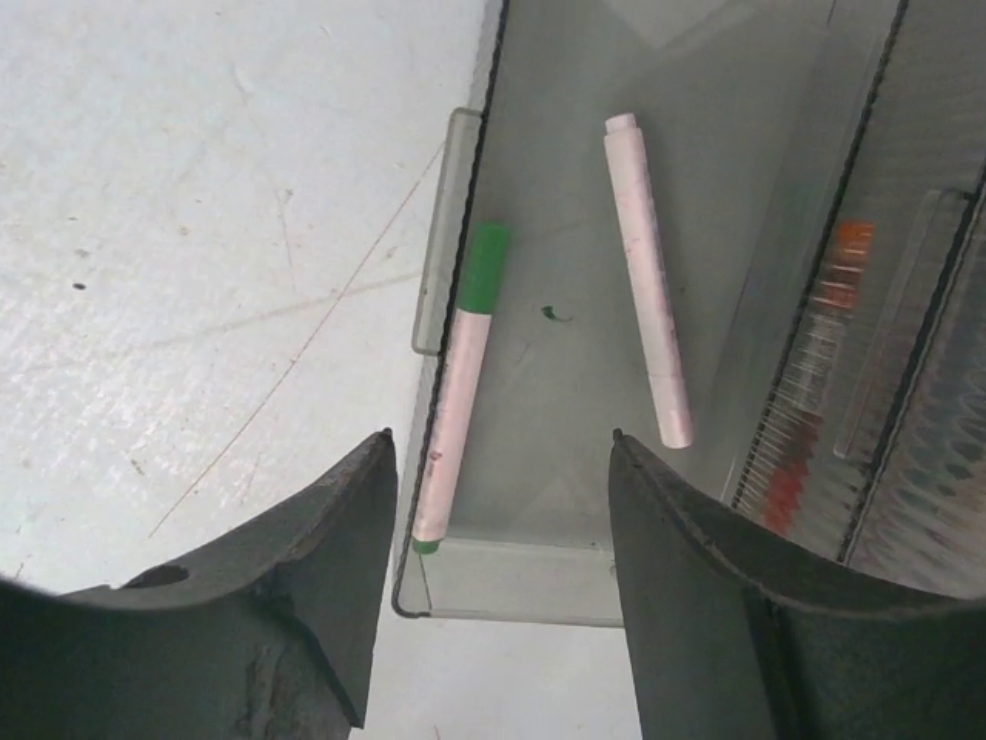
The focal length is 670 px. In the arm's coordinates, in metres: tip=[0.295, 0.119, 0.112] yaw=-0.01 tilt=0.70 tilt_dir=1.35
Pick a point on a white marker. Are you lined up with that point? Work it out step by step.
White marker: pixel (624, 142)
Going straight down, the gripper lands at: (456, 362)
Offset right in the picture ≈ 0.057 m
Offset up in the picture ≈ 0.077 m
Picture right, in the arm's axes = (cos(yaw), sin(yaw)) = (cos(-0.01), sin(-0.01)) = (1.000, -0.010)
Picture up, in the arm's axes = (-sin(yaw), cos(yaw)) = (0.010, 1.000)
Move = offset right × picture right + offset up × picture up = 0.057 × (1.000, -0.010) + 0.077 × (0.010, 1.000) = (0.058, 0.076) m
Goal = tip + move = (0.295, 0.119) + (0.058, 0.076) = (0.353, 0.195) m
Distance to move = √(0.058² + 0.076²) = 0.096 m
Lined up (within 0.02 m)? 0.096 ≥ 0.02, so no
